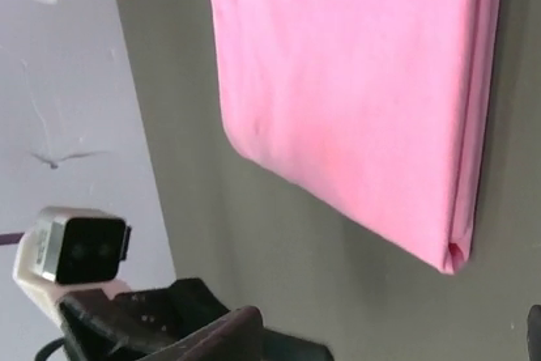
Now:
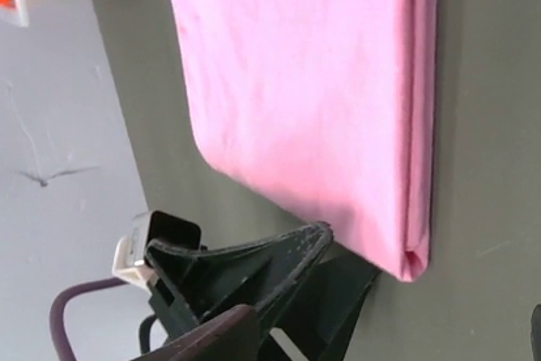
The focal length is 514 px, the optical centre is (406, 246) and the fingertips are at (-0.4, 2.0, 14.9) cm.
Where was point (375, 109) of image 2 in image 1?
[429, 97]
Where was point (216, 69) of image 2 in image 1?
[253, 53]
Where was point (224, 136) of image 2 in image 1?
[256, 123]
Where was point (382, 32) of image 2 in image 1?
[444, 17]
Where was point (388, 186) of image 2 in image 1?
[437, 176]
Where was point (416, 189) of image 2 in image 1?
[465, 179]
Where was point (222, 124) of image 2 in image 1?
[255, 111]
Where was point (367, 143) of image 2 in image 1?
[417, 131]
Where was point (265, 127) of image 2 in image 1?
[304, 114]
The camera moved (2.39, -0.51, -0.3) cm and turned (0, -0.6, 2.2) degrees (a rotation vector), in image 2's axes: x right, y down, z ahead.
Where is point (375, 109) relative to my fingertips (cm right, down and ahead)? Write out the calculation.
Same point in image 1: (429, 97)
Lens distortion: small
Without the rotation = (429, 97) rotated by (0, 0.6, -2.2) degrees = (429, 96)
Disparity in x = 429 - 375 = 54 px
Pixels from centre = 429 - 406 = 23 px
Depth = (focal length * move right - pixels from centre * move ahead) / disparity = (514 * 2.39 - 23 * (-0.3)) / 54 = (1228.46 - (-6.9)) / 54 = 1235.36 / 54 = 22.9 cm
Right of the camera = (x - centre x) * depth / focal length = (375 - 406) * 22.9 / 514 = -1.4 cm
Down from the camera = (y - centre y) * depth / focal length = (109 - 246) * 22.9 / 514 = -6.1 cm
From the fingertips = (right, down, depth) - fingertips = (-1.4, -6.1, 22.9) - (-0.4, 2.0, 14.9) = (-1.0, -8.1, 8.0) cm
Is that point where the fingertips would close? no
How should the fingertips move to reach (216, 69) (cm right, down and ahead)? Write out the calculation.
Same point in image 1: (253, 53)
Lens distortion: small
Without the rotation = (253, 53) rotated by (0, 0.6, -2.2) degrees = (252, 59)
Disparity in x = 252 - 216 = 36 px
Pixels from centre = 252 - 406 = -154 px
Depth = (focal length * move right - pixels from centre * move ahead) / disparity = (514 * 2.39 - (-154) * (-0.3)) / 36 = (1228.46 - 46.2) / 36 = 1182.26 / 36 = 32.8 cm
Right of the camera = (x - centre x) * depth / focal length = (216 - 406) * 32.8 / 514 = -12.1 cm
Down from the camera = (y - centre y) * depth / focal length = (69 - 246) * 32.8 / 514 = -11.3 cm
From the fingertips = (right, down, depth) - fingertips = (-12.1, -11.3, 32.8) - (-0.4, 2.0, 14.9) = (-11.7, -13.3, 17.9) cm
Is that point where the fingertips would close? no
